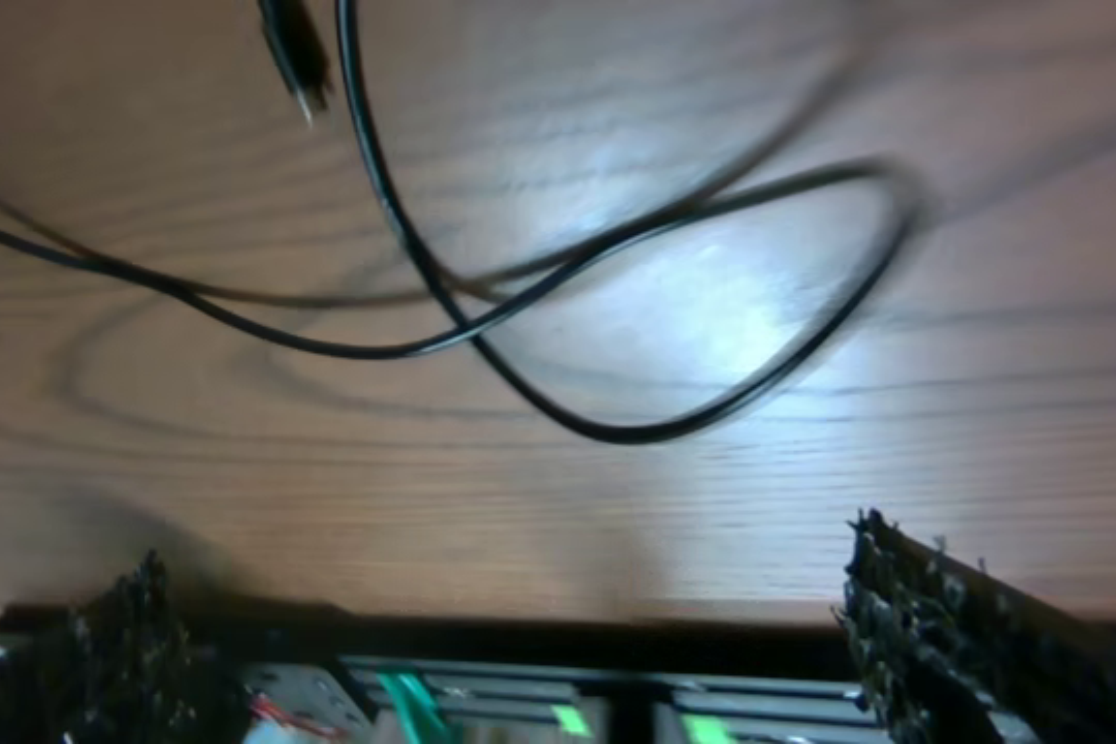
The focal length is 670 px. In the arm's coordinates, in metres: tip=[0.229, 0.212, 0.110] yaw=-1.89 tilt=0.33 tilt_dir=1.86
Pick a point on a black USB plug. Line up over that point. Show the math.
Black USB plug: pixel (292, 48)
Going straight down, the gripper lands at: (608, 256)
Gap right in the picture ≈ -0.087 m
Gap up in the picture ≈ 0.050 m
Picture right, in the arm's axes = (cos(yaw), sin(yaw)) = (cos(-1.89), sin(-1.89)) = (-0.314, -0.949)
Picture up, in the arm's axes = (-sin(yaw), cos(yaw)) = (0.949, -0.314)
Move = gap right × picture right + gap up × picture up = -0.087 × (-0.314, -0.949) + 0.050 × (0.949, -0.314) = (0.075, 0.067) m
Goal = tip + move = (0.229, 0.212) + (0.075, 0.067) = (0.304, 0.279) m
Length of the move = √(0.075² + 0.067²) = 0.101 m
Already lined up (within 0.02 m)? 0.101 ≥ 0.02, so no
